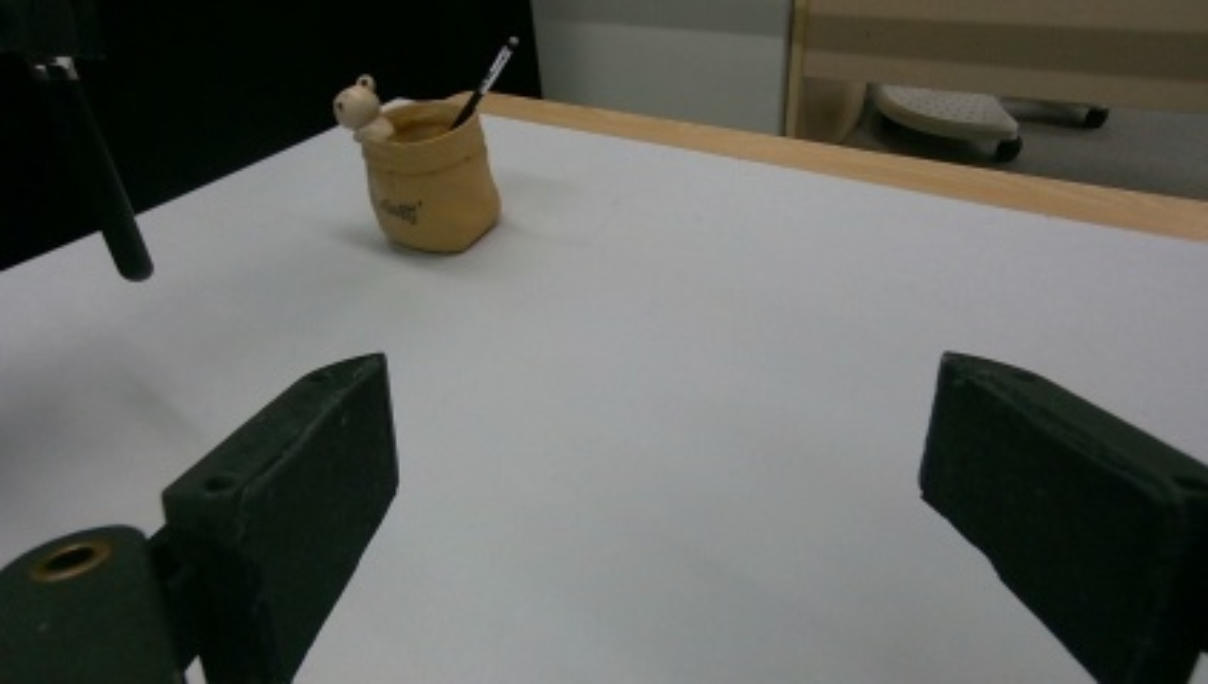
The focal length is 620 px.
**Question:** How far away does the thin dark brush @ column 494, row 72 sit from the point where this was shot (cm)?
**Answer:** Its depth is about 37.3 centimeters.

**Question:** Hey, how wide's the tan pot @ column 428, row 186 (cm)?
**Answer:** 7.8 centimeters

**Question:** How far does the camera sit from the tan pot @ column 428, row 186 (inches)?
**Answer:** Depth: 14.7 inches.

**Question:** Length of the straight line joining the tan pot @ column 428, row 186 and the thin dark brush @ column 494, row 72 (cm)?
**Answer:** I'd say 7.9 centimeters.

